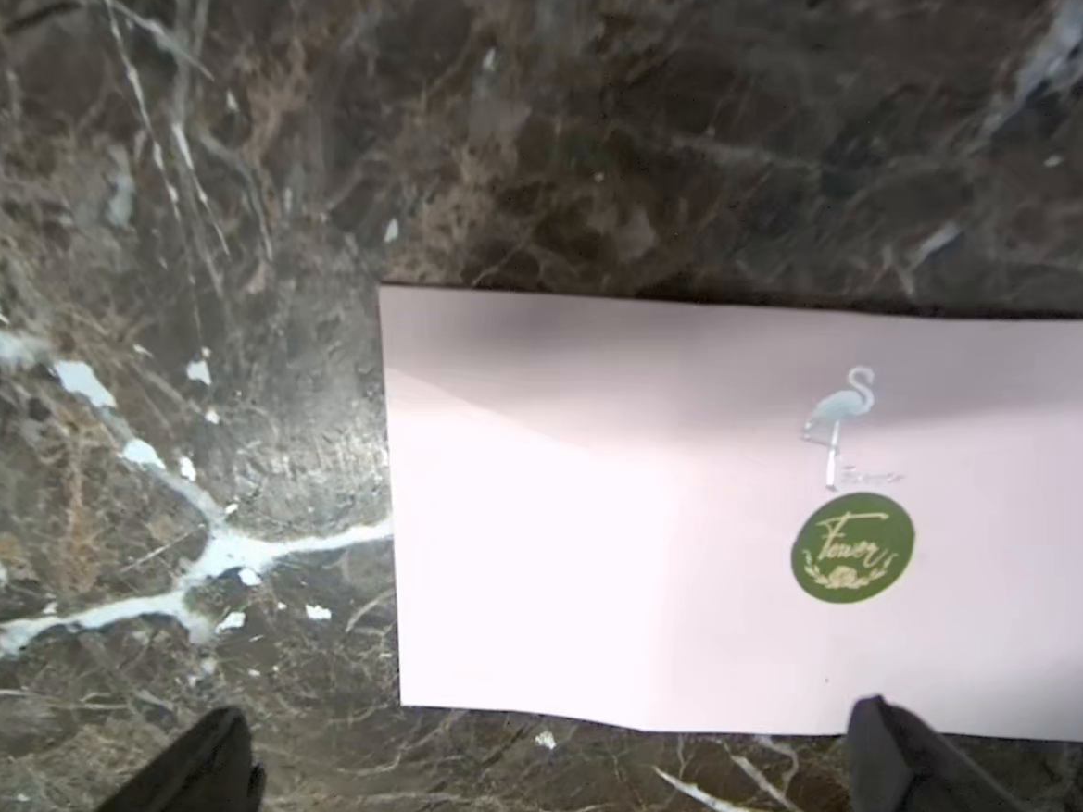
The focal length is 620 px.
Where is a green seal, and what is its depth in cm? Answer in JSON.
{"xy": [852, 543], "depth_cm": 15.8}
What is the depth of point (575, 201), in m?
0.13
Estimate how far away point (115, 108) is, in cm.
12.9
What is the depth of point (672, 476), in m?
0.15
